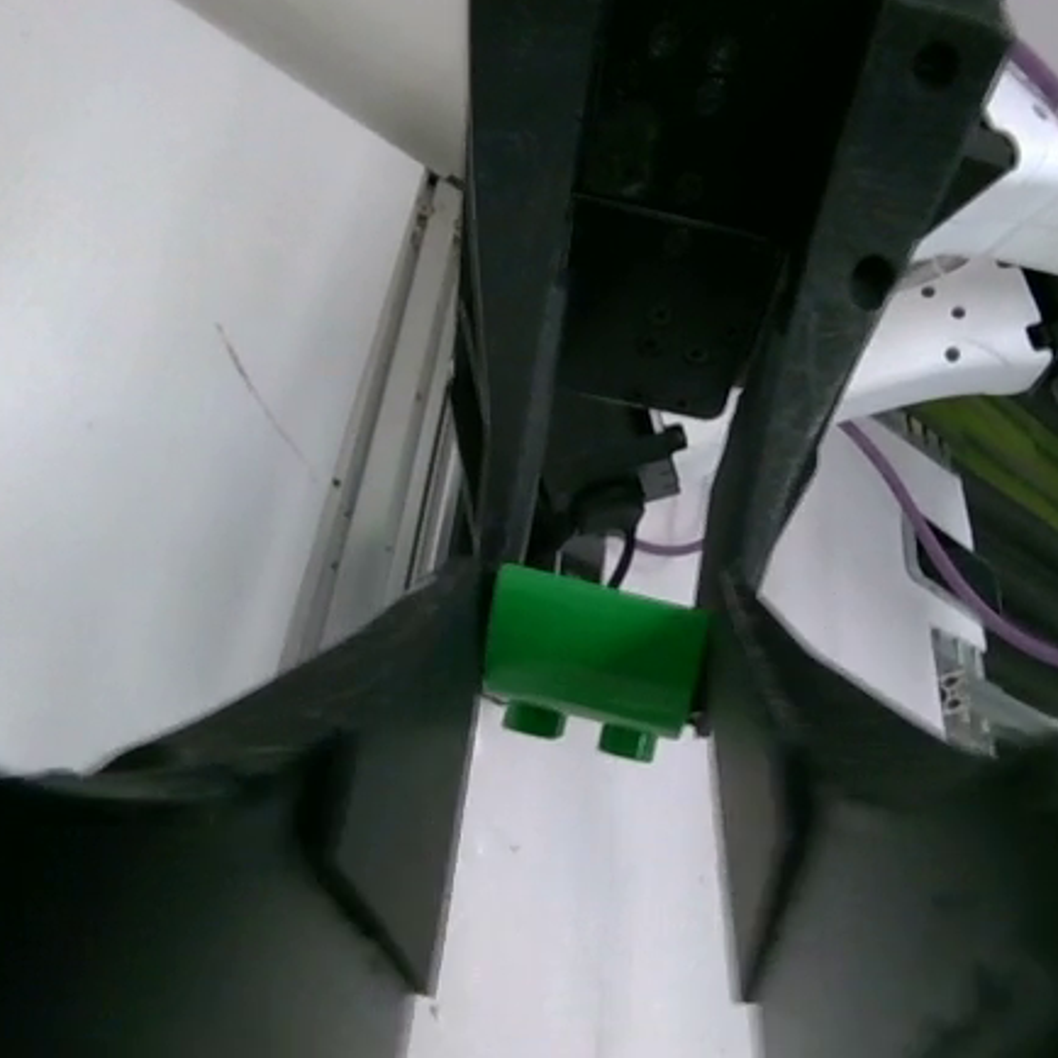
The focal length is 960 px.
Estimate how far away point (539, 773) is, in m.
0.533
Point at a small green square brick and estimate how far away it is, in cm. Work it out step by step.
Pixel: (576, 649)
Endpoints: (575, 716), (608, 588)
Size in the image = sqrt((608 - 575)^2 + (716 - 588)^2) = 132 px
True size ≈ 1.9 cm
Distance = focal length * true size / size in the image = 960 * 1.9 / 132 = 13.8 cm
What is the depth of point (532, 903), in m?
0.497
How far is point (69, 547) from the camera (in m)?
0.420
